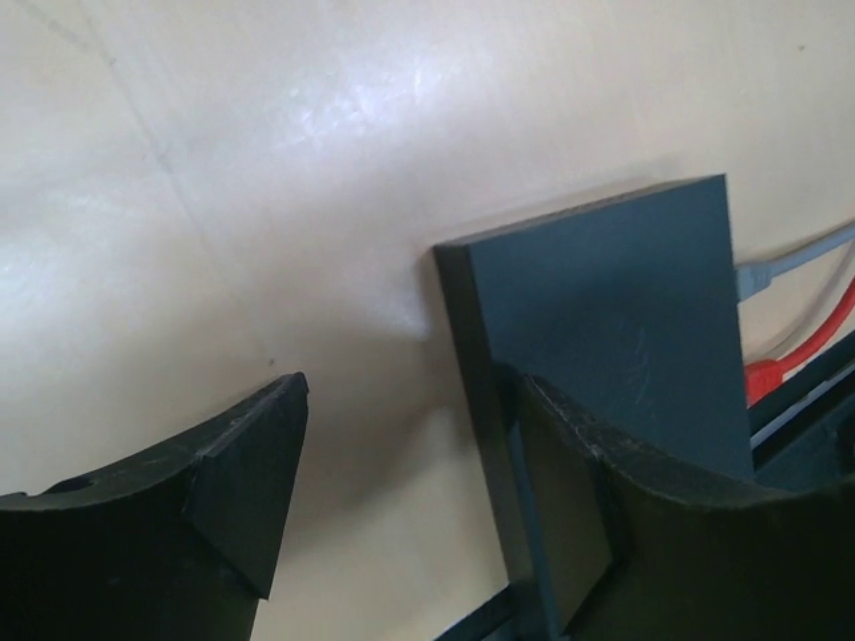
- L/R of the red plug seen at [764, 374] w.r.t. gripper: right
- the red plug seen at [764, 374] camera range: 20.7 cm
